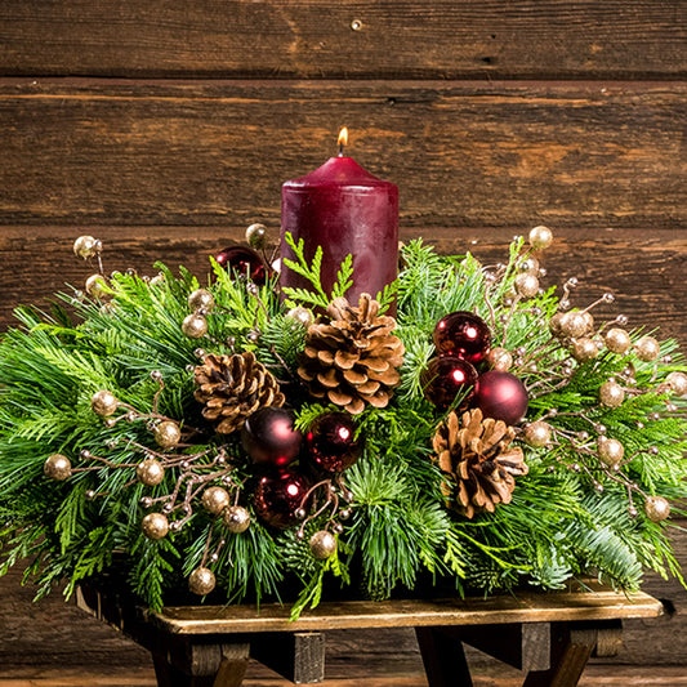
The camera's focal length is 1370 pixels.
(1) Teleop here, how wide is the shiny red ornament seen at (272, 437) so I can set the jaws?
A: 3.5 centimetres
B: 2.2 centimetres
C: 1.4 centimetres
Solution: A
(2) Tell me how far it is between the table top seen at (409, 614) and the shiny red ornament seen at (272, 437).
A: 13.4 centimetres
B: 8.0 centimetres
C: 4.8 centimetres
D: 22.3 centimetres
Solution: A
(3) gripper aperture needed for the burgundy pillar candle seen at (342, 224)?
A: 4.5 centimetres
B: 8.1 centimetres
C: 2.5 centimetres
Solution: B
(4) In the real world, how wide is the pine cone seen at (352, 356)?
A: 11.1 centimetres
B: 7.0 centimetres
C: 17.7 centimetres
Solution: B
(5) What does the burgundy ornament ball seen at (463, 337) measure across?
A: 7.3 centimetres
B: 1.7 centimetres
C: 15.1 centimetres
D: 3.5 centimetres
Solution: D
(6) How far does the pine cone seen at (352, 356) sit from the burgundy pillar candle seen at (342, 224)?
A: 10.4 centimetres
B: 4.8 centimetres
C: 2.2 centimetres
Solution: A
